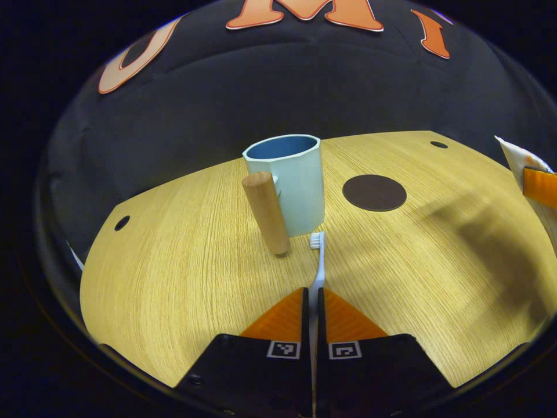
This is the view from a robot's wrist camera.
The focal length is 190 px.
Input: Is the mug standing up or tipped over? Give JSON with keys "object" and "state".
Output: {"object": "mug", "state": "upright"}
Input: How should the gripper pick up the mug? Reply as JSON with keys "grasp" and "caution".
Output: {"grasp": "close the fingers around the wooden handle", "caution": "keep it level and avoid knocking the toothbrush"}
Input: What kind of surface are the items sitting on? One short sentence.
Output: They're on a light wood-grain tabletop.
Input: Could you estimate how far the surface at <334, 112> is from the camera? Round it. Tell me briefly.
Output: I'd estimate 40 cm.
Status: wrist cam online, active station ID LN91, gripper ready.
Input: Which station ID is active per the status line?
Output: Station LN91
